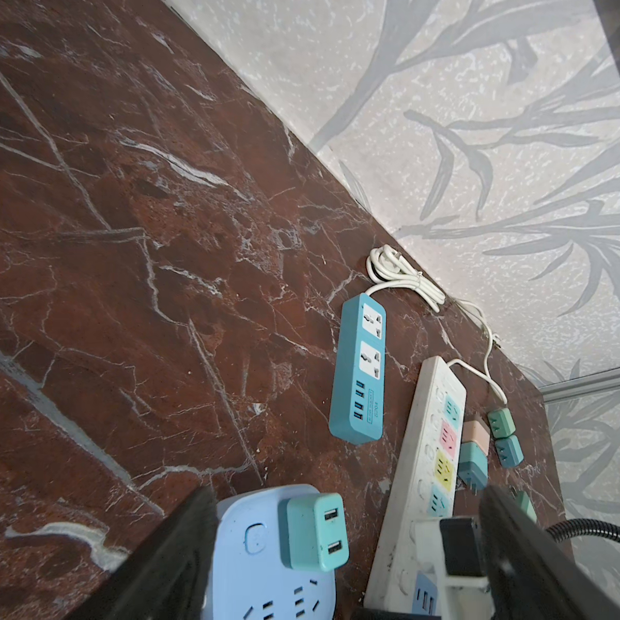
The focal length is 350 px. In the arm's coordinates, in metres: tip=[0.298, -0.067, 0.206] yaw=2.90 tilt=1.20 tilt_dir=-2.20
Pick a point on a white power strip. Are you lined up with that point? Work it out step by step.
White power strip: pixel (399, 590)
Where the gripper would land if lowered vertically: (117, 533)
Gap right in the image ≈ 0.234 m
Gap up in the image ≈ -0.039 m
Image right, in the arm's axes = (cos(yaw), sin(yaw)) = (cos(2.90), sin(2.90)) = (-0.971, 0.239)
Image up, in the arm's axes = (-sin(yaw), cos(yaw)) = (-0.239, -0.971)
Move = gap right × image right + gap up × image up = 0.234 × (-0.971, 0.239) + (-0.039) × (-0.239, -0.971) = (-0.218, 0.094) m
Goal = tip + move = (0.298, -0.067) + (-0.218, 0.094) = (0.080, 0.027) m
Length of the move = √((-0.218)² + 0.094²) = 0.237 m
Lined up (within 0.02 m)? 0.237 ≥ 0.02, so no
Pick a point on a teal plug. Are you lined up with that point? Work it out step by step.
Teal plug: pixel (316, 522)
Where the gripper would land if lowered vertically: (117, 533)
Gap right in the image ≈ 0.097 m
Gap up in the image ≈ 0.005 m
Image right, in the arm's axes = (cos(yaw), sin(yaw)) = (cos(2.90), sin(2.90)) = (-0.971, 0.239)
Image up, in the arm's axes = (-sin(yaw), cos(yaw)) = (-0.239, -0.971)
Move = gap right × image right + gap up × image up = 0.097 × (-0.971, 0.239) + 0.005 × (-0.239, -0.971) = (-0.095, 0.018) m
Goal = tip + move = (0.298, -0.067) + (-0.095, 0.018) = (0.203, -0.049) m
Length of the move = √((-0.095)² + 0.018²) = 0.097 m
Lined up (within 0.02 m)? 0.097 ≥ 0.02, so no
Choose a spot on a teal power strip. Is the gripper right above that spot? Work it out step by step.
Teal power strip: pixel (355, 409)
Where the gripper would land if lowered vertically: (117, 533)
Gap right in the image ≈ 0.175 m
Gap up in the image ≈ 0.102 m
Image right, in the arm's axes = (cos(yaw), sin(yaw)) = (cos(2.90), sin(2.90)) = (-0.971, 0.239)
Image up, in the arm's axes = (-sin(yaw), cos(yaw)) = (-0.239, -0.971)
Move = gap right × image right + gap up × image up = 0.175 × (-0.971, 0.239) + 0.102 × (-0.239, -0.971) = (-0.194, -0.057) m
Goal = tip + move = (0.298, -0.067) + (-0.194, -0.057) = (0.104, -0.124) m
Length of the move = √((-0.194)² + (-0.057)²) = 0.202 m
Lined up (within 0.02 m)? 0.202 ≥ 0.02, so no
